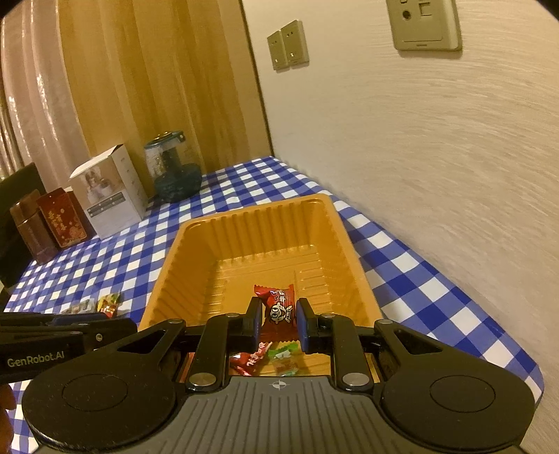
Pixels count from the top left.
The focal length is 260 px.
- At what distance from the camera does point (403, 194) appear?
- 11.9 in, roughly.
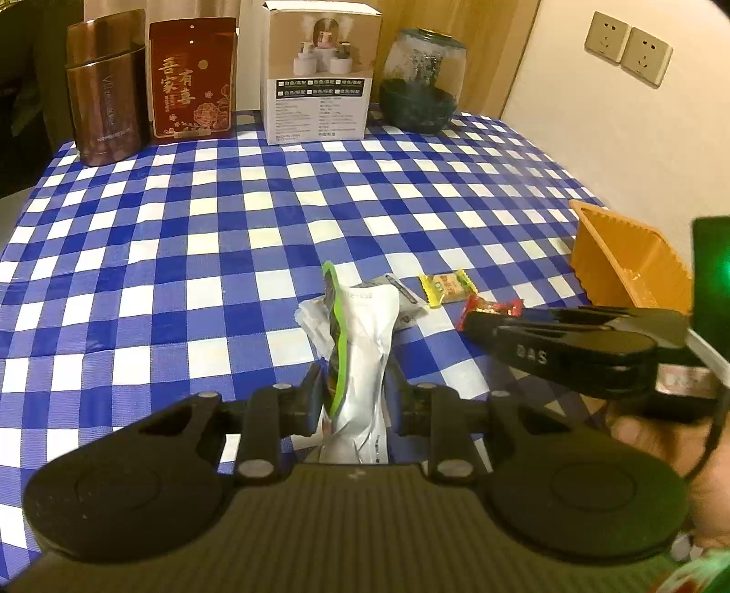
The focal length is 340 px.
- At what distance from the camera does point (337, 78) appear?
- 14.1 in, roughly.
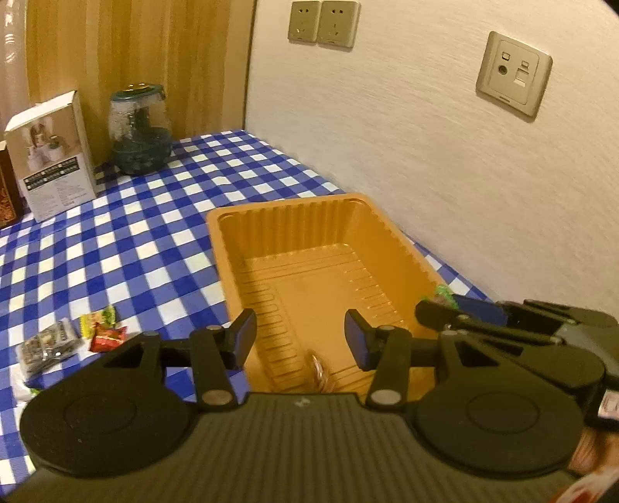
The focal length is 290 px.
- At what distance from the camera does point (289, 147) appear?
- 23.4 in, roughly.
